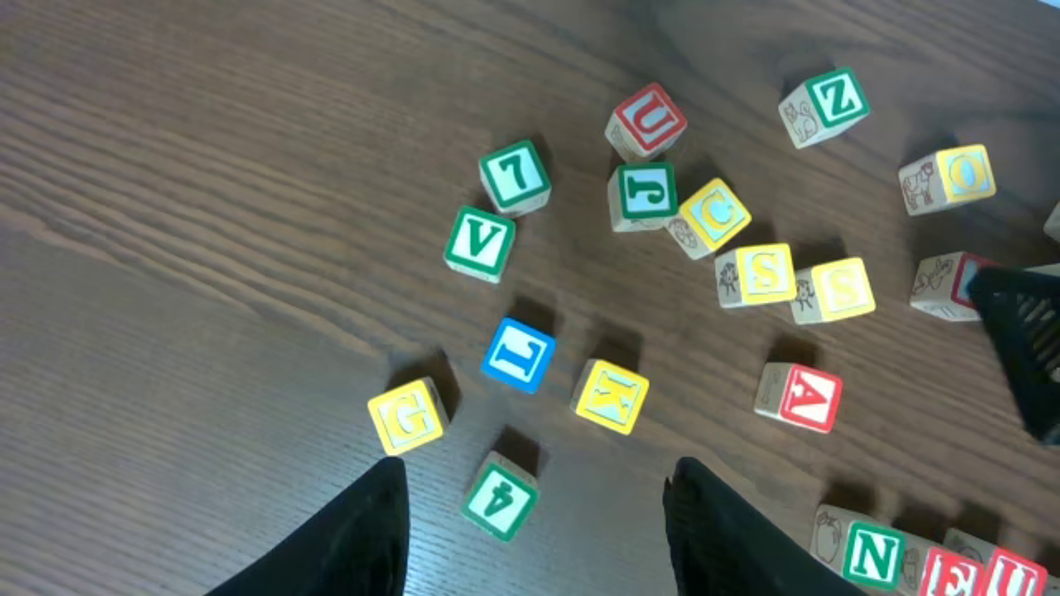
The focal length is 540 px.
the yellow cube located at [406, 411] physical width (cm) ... 3.4
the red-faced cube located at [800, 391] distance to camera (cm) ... 27.7
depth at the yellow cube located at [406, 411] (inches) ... 10.5
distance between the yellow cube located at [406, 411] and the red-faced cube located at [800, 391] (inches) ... 7.9
